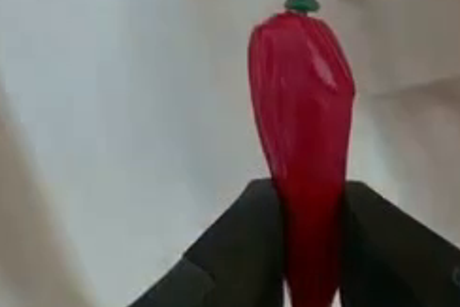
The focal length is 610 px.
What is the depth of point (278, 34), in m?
0.095
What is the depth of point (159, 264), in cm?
17.1
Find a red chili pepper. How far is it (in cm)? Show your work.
Location: (304, 87)
Edges: (265, 149), (347, 137)
Span in pixels = sqrt((347 - 265)^2 + (149 - 137)^2) = 83 px
Physical span: about 1.3 cm
Distance from the camera = focal length * physical span / span in pixels = 610 * 1.3 / 83 = 9.6 cm
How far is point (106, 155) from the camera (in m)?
0.162
